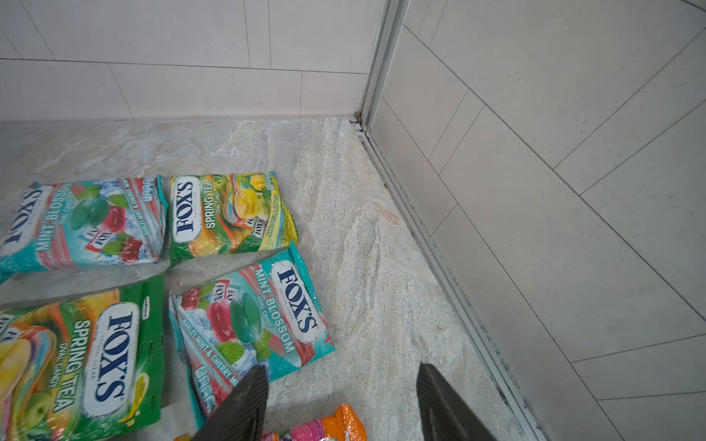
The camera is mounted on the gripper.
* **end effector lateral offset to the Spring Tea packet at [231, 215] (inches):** left by 5.5
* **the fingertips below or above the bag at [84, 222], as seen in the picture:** below
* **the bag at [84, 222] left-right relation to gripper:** left
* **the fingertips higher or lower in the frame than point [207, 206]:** lower
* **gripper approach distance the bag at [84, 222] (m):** 0.209
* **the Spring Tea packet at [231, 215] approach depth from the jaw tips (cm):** 24.7
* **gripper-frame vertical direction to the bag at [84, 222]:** down
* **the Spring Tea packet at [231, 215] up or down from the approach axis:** down
